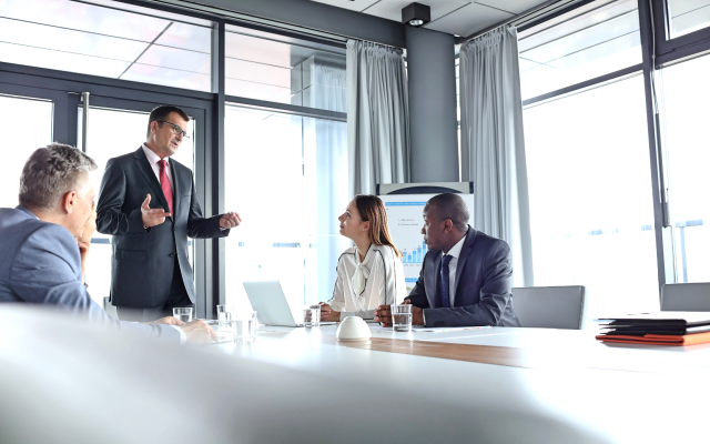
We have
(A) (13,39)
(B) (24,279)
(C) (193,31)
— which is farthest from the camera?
(C) (193,31)

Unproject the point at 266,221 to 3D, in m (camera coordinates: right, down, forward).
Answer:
(-0.75, 0.00, 5.00)

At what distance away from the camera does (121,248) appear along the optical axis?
295 cm

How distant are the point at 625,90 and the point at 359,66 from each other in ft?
7.50

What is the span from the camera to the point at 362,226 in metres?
3.33

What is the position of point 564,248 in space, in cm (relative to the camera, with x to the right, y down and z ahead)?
(175, 22, 491)

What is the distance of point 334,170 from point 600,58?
7.97ft

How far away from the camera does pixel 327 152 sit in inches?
212

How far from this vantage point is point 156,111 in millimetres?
3217

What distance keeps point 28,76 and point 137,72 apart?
74cm

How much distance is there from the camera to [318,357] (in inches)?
9.1

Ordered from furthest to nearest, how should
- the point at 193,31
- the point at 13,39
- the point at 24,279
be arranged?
1. the point at 193,31
2. the point at 13,39
3. the point at 24,279

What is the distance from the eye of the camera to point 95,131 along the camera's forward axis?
14.0 ft

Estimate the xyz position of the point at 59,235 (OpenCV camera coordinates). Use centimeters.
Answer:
(-62, 3, 122)

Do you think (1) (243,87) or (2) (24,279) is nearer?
(2) (24,279)

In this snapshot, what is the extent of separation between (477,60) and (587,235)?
192 cm

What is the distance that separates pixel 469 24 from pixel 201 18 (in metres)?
2.41

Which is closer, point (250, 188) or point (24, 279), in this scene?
point (24, 279)

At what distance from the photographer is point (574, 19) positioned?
16.3 ft

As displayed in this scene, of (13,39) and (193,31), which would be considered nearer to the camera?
(13,39)

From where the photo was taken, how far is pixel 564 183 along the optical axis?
493 centimetres

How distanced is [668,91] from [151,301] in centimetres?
388

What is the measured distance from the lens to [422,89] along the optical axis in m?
5.52
